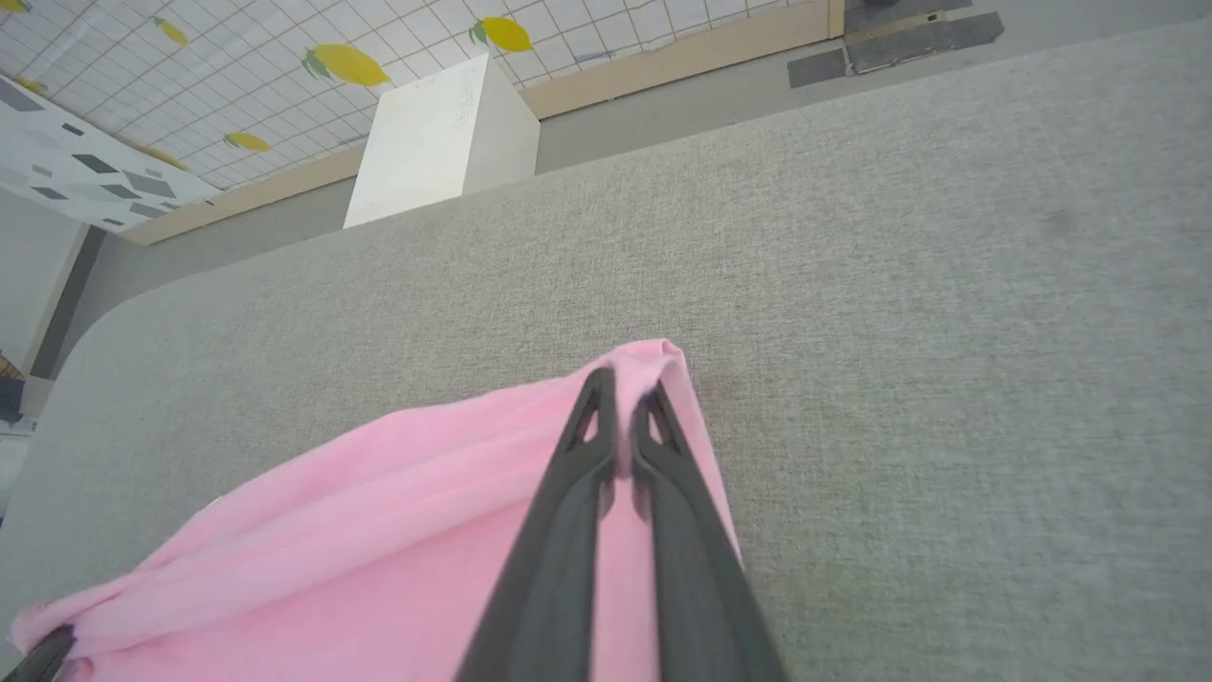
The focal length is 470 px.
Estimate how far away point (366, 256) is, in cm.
27.6
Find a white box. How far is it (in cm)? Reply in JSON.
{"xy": [452, 145], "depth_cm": 63.3}
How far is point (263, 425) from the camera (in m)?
0.25
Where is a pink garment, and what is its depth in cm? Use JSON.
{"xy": [322, 579], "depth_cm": 17.9}
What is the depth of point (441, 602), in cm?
16.0
